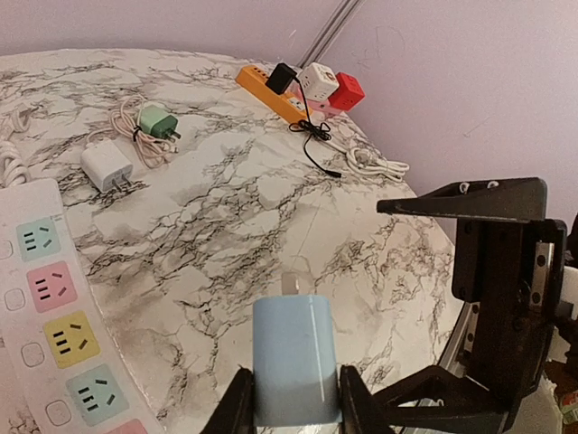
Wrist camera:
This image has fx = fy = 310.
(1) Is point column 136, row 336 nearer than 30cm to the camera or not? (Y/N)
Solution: Y
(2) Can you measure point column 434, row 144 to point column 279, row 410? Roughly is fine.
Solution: about 70cm
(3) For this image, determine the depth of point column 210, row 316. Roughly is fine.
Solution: about 26cm
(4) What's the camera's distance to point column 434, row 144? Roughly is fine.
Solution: about 65cm
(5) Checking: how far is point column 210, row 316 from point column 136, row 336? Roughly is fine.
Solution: about 7cm
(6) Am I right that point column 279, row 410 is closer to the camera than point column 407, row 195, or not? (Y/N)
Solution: Y
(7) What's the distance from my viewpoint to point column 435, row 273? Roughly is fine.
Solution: about 52cm
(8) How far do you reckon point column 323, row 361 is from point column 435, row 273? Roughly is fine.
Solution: about 50cm
